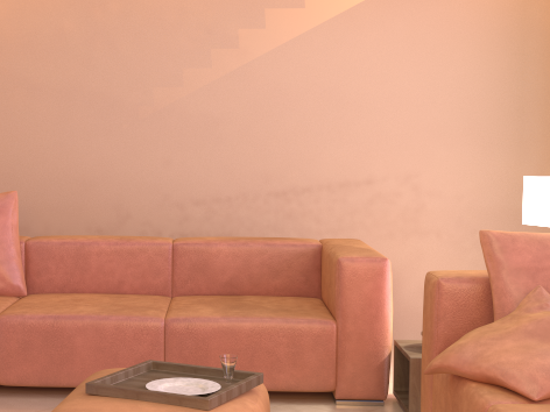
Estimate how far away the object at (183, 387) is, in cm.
329.7
